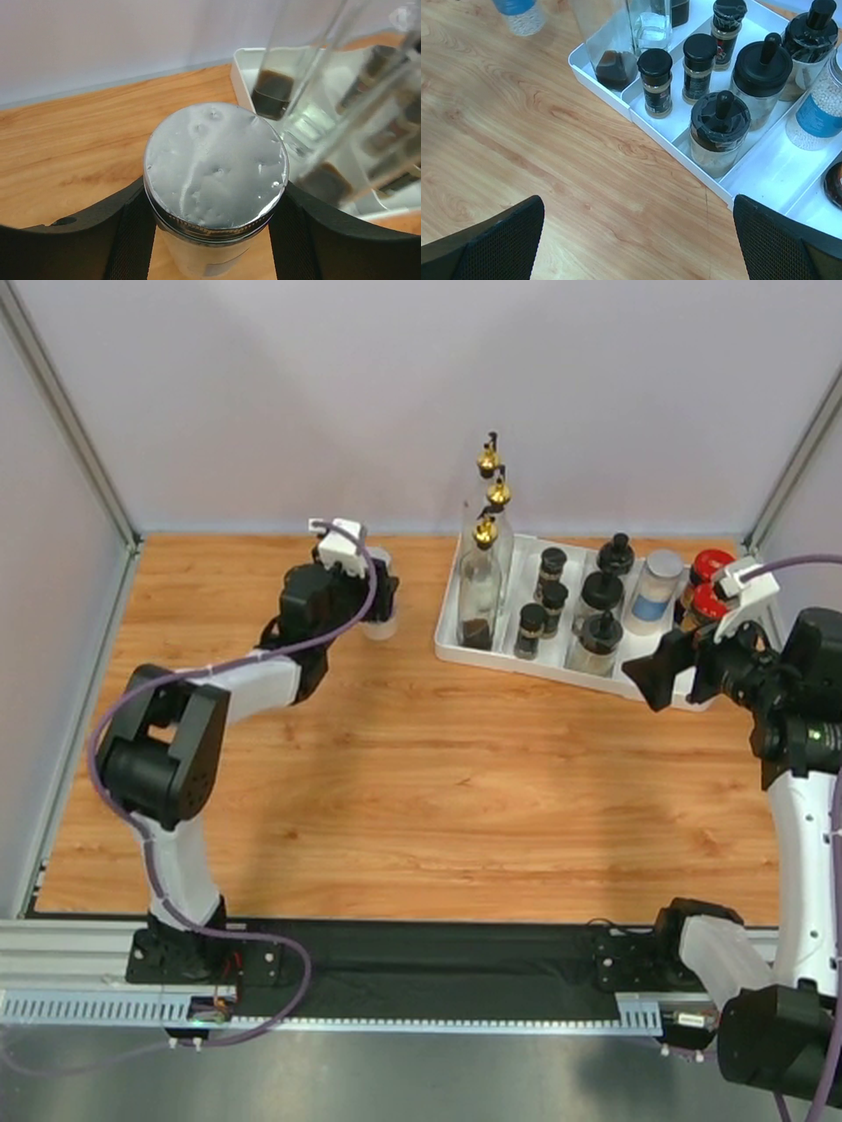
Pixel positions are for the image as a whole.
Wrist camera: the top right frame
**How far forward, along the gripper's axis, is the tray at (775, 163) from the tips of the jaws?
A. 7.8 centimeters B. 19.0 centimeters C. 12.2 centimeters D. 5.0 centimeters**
B

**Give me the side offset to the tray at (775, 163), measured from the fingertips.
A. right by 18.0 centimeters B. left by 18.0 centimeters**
A

